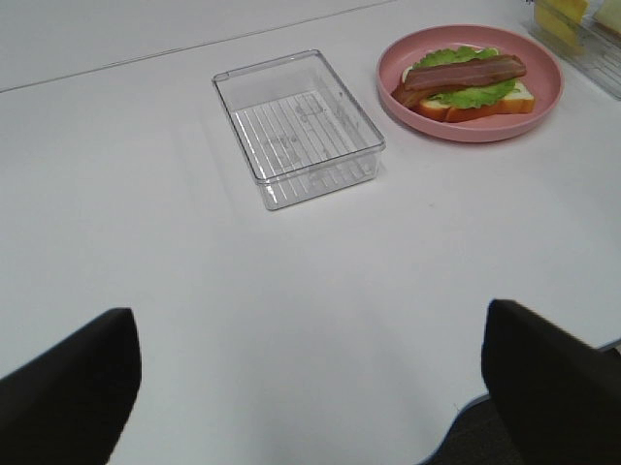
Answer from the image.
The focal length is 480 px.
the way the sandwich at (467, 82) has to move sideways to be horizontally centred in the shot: left.
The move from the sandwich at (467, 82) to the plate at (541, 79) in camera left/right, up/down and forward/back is 9.6 centimeters right, 1.0 centimeters up and 2.8 centimeters forward.
